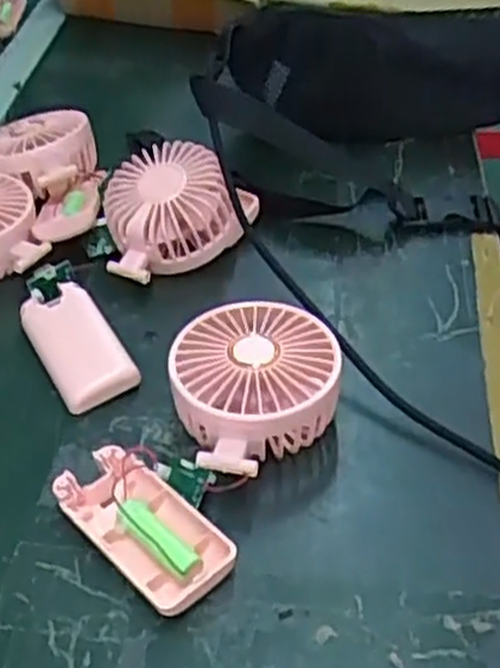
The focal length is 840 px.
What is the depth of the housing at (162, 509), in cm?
39.3
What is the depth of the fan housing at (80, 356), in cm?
48.9
